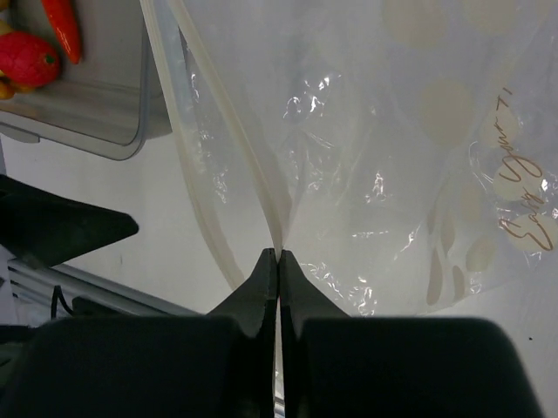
Which is more close to camera, pixel x=506, y=149 or pixel x=318, y=201?
=> Pixel x=506, y=149.
Which is more close to camera, pixel x=231, y=152 or pixel x=357, y=98?
=> Pixel x=357, y=98.
Which is more close to camera, pixel x=428, y=13 or pixel x=231, y=244?
=> Pixel x=428, y=13.
What is the depth value of pixel x=530, y=152?
=> 10.1 inches.
Calculate the distance from pixel x=231, y=152 to pixel x=357, y=98.
=> 5.9 inches.
